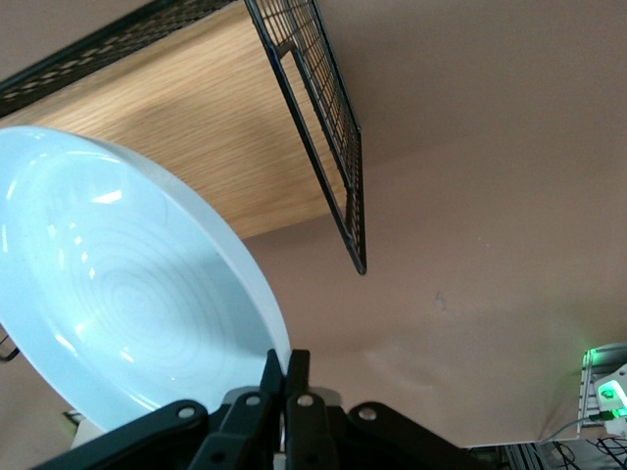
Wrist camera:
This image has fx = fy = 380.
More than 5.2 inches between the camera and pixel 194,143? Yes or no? Yes
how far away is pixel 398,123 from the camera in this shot 16.2 inches
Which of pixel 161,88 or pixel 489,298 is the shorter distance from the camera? Pixel 161,88
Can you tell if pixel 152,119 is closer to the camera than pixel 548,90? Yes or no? Yes
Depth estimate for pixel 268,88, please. 9.4 inches
